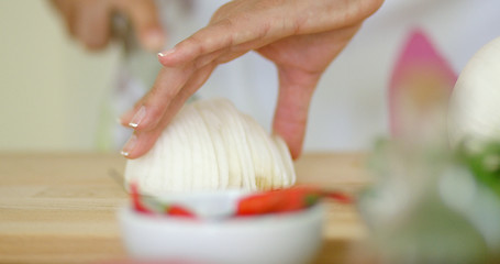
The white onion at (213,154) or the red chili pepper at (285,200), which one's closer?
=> the red chili pepper
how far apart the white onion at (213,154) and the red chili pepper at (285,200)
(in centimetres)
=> approx. 14.5cm
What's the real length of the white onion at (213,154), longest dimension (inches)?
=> approx. 3.8in
